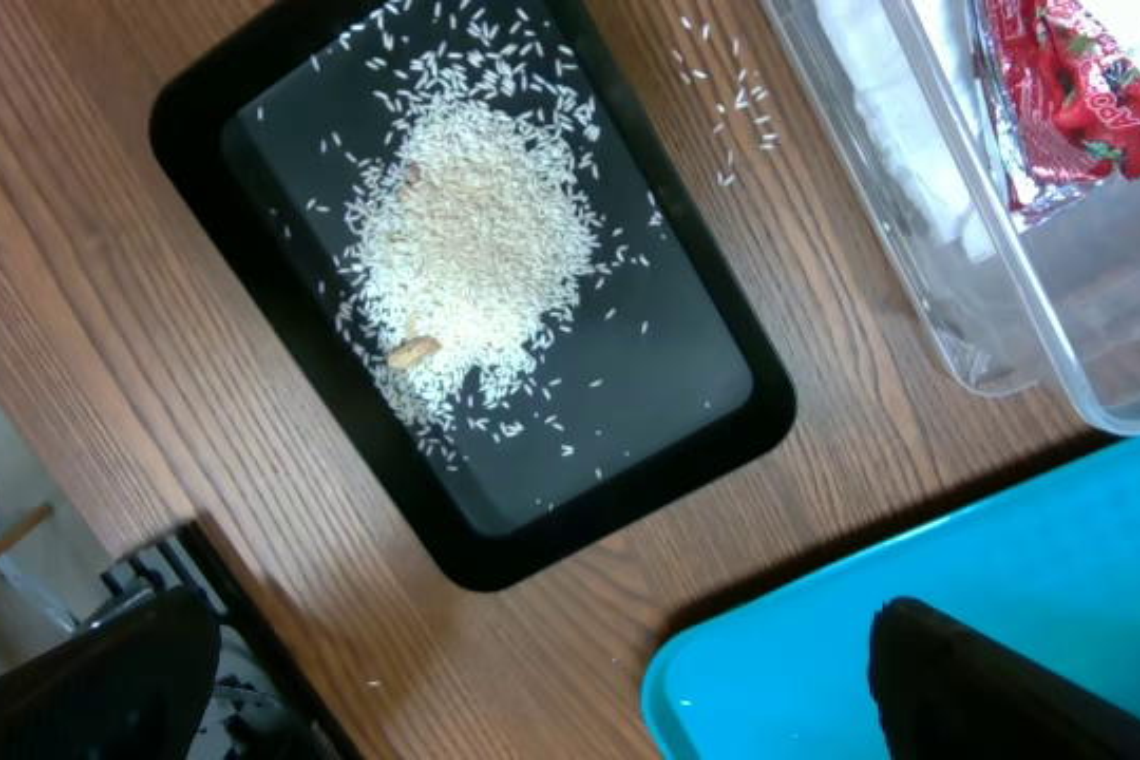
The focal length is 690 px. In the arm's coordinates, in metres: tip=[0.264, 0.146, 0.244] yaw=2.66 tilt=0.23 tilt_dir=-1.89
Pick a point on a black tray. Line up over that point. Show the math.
Black tray: at (687, 412)
Where the gripper would land: (566, 336)
Offset right in the picture ≈ 0.062 m
Offset up in the picture ≈ -0.038 m
Picture right, in the arm's axes = (cos(yaw), sin(yaw)) = (cos(2.66), sin(2.66)) = (-0.886, 0.463)
Picture up, in the arm's axes = (-sin(yaw), cos(yaw)) = (-0.463, -0.886)
Move = offset right × picture right + offset up × picture up = 0.062 × (-0.886, 0.463) + (-0.038) × (-0.463, -0.886) = (-0.037, 0.062) m
New position = tip + move = (0.264, 0.146) + (-0.037, 0.062) = (0.227, 0.208) m
Distance to move = √((-0.037)² + 0.062²) = 0.072 m
Lined up already (within 0.02 m)? 0.072 ≥ 0.02, so no
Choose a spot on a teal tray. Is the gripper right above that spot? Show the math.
Teal tray: at (1073, 566)
Where the gripper would land: (566, 336)
Offset right in the picture ≈ 0.266 m
Offset up in the picture ≈ -0.116 m
Picture right, in the arm's axes = (cos(yaw), sin(yaw)) = (cos(2.66), sin(2.66)) = (-0.886, 0.463)
Picture up, in the arm's axes = (-sin(yaw), cos(yaw)) = (-0.463, -0.886)
Move = offset right × picture right + offset up × picture up = 0.266 × (-0.886, 0.463) + (-0.116) × (-0.463, -0.886) = (-0.182, 0.226) m
New position = tip + move = (0.264, 0.146) + (-0.182, 0.226) = (0.082, 0.372) m
Distance to move = √((-0.182)² + 0.226²) = 0.290 m
Lined up (within 0.02 m)? 0.290 ≥ 0.02, so no
